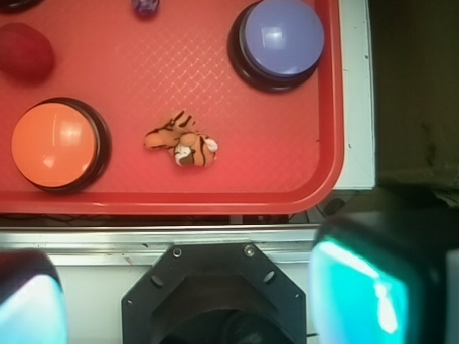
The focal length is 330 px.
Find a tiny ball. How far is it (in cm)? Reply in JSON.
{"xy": [145, 0], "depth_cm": 28.7}
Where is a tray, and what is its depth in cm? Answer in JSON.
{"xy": [330, 86], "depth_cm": 30.0}
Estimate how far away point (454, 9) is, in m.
0.26
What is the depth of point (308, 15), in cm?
28.3
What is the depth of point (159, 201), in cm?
29.6
